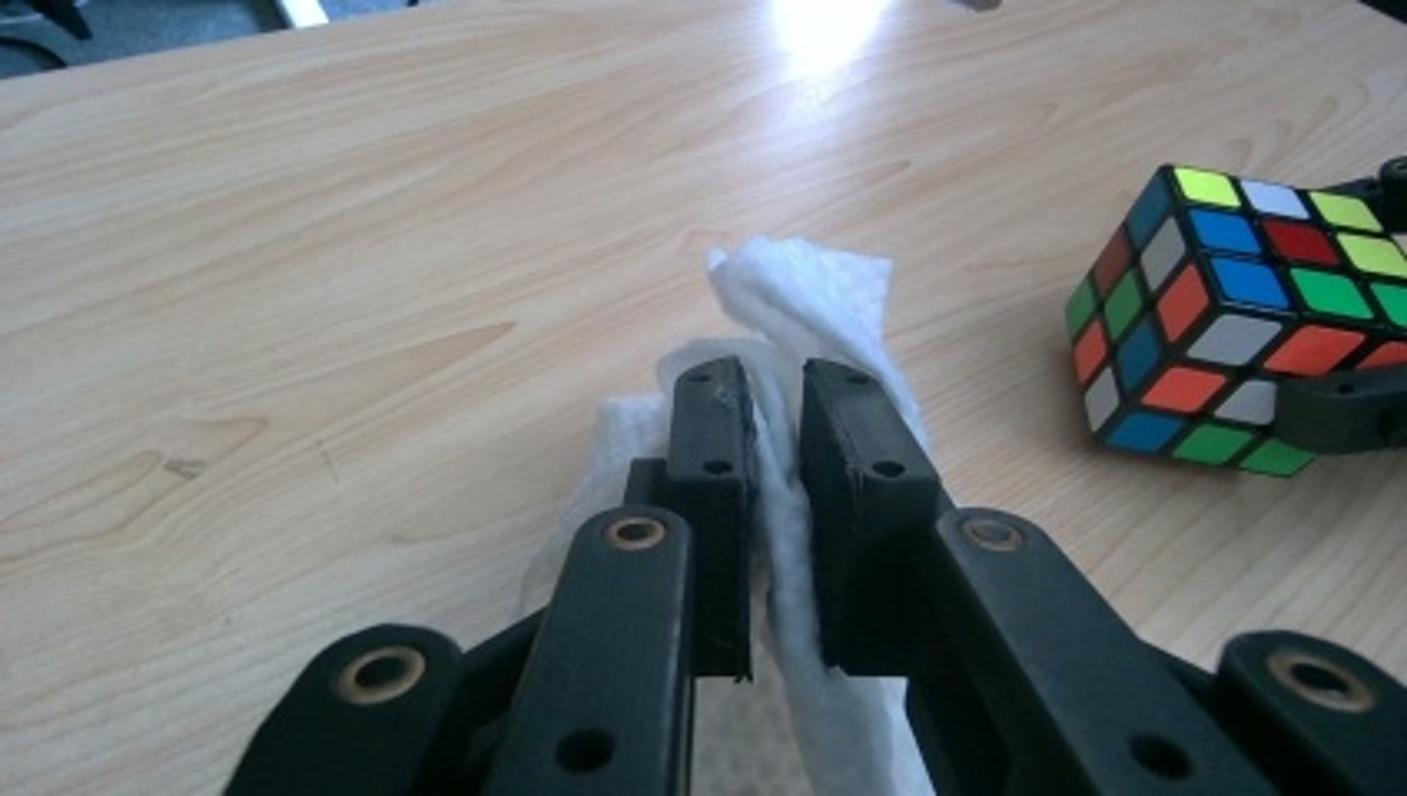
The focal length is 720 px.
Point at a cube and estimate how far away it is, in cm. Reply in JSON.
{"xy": [1239, 296], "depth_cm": 15.9}
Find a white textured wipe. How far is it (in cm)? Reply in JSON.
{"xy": [804, 290], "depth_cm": 13.2}
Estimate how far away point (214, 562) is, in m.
0.17
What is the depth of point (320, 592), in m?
0.17
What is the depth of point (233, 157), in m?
0.25
